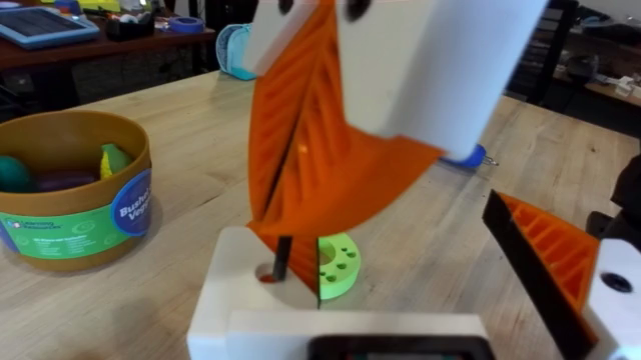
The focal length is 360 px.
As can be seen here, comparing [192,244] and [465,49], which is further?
[192,244]

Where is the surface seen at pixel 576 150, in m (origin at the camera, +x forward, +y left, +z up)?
(0.655, -0.465, 0.060)

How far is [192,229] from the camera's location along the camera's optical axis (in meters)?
0.384

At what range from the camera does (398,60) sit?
85 mm

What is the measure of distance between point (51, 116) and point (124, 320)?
208 mm

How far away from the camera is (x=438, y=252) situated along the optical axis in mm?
401

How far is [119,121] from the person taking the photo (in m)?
0.360

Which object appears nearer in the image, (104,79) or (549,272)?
(549,272)

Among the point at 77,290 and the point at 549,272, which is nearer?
the point at 549,272

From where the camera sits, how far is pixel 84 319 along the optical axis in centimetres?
29.0

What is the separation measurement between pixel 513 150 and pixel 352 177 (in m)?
0.616

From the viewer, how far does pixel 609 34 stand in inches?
65.04

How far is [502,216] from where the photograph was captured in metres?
0.125

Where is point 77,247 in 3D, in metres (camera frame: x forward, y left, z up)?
(0.299, 0.197, -0.052)

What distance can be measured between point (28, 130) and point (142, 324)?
21.2cm

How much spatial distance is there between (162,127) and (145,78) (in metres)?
2.164

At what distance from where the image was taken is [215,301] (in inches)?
3.37
